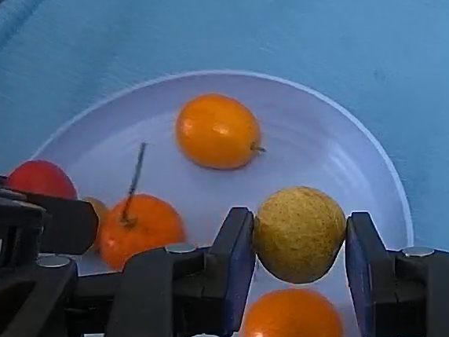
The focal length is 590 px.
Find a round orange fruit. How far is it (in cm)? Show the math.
Location: (218, 132)
Edge pixels: (175, 131), (260, 131)
Apparent span = 260 - 175 = 85 px
Actual span ≈ 3.9 cm
Distance from the camera = focal length × actual span / apparent span = 590 × 3.9 / 85 = 27.1 cm
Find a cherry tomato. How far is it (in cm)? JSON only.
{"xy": [39, 175], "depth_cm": 18.6}
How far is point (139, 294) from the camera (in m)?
0.08
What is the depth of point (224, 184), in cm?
26.3
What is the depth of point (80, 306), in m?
0.09
